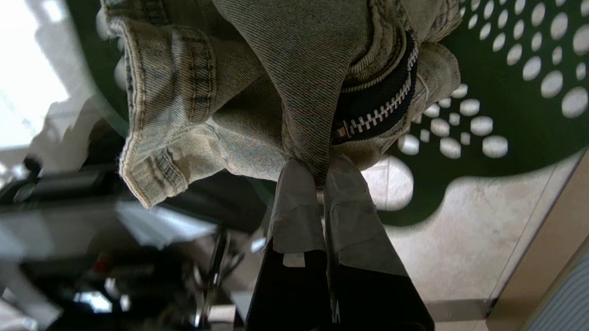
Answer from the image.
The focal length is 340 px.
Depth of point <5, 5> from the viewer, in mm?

It's 494 millimetres away.

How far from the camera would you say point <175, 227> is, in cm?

The depth is 43.1 centimetres.

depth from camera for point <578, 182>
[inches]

It's roughly 26.7 inches from the lens.

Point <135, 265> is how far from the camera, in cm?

I'd estimate 50.0 centimetres.

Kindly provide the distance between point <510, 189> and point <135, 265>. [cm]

Roughly 75.9 centimetres in a straight line.

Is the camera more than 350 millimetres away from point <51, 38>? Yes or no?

yes

